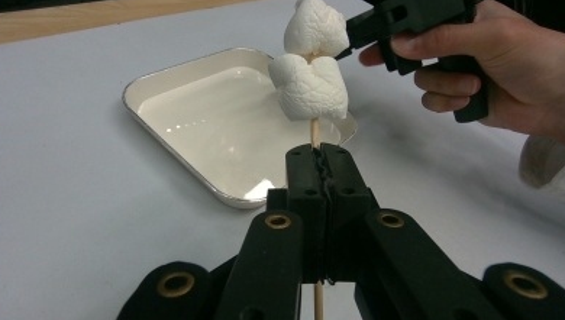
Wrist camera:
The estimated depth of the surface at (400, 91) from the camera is 36 centimeters.
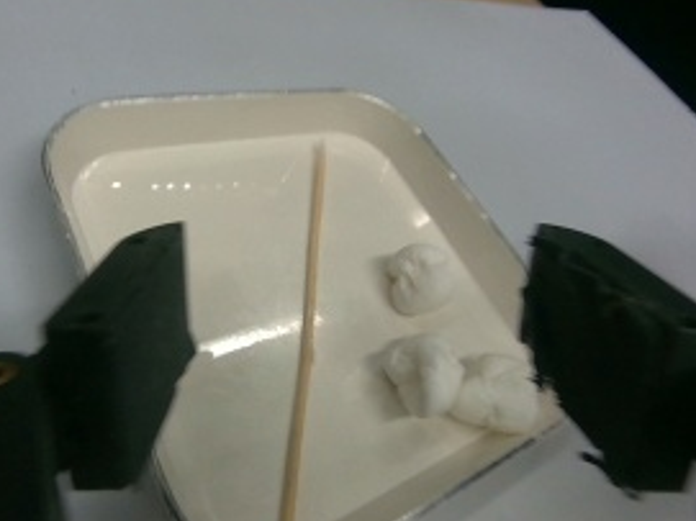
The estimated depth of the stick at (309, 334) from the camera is 18 centimeters.
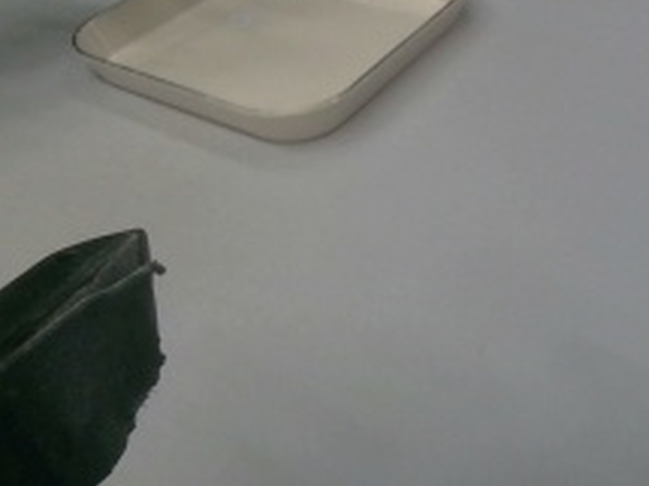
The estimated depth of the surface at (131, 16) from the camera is 34 centimeters.
